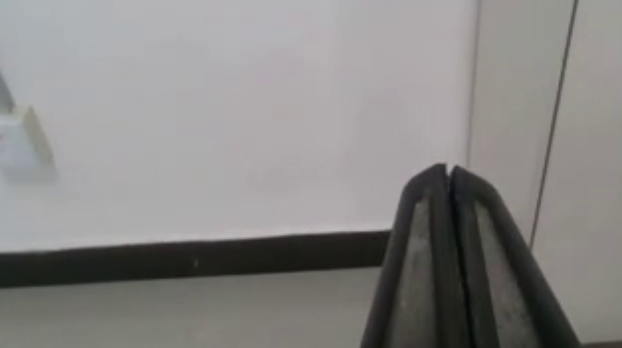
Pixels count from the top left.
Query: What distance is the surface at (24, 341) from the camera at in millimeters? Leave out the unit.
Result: 795
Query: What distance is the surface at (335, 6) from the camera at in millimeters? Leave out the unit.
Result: 633
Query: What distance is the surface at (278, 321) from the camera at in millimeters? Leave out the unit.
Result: 776
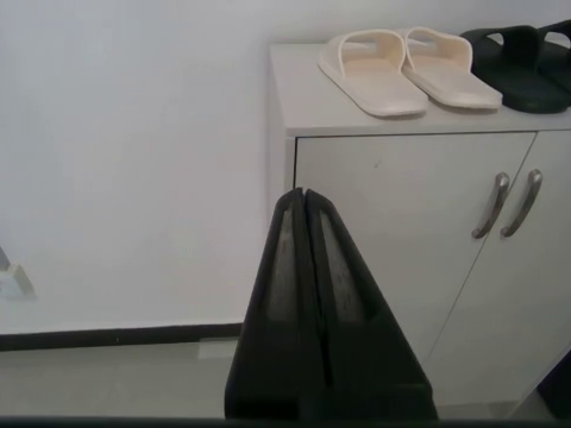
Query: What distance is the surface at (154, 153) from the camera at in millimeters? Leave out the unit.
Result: 585
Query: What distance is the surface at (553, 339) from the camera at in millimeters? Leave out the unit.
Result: 580
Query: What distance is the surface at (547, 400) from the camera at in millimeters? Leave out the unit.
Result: 833
